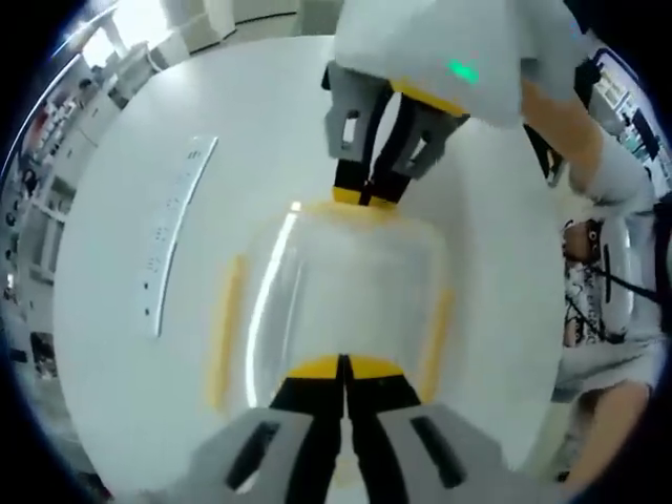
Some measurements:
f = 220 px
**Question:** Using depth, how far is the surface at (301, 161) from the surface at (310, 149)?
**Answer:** roughly 2.0 cm

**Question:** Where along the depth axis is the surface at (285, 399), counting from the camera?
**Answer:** roughly 6.2 cm

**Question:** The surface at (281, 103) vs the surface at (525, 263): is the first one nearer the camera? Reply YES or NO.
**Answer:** NO

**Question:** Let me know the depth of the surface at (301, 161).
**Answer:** roughly 24.1 cm

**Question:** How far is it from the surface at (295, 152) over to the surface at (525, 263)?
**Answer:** roughly 32.4 cm

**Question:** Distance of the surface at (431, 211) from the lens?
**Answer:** roughly 22.6 cm

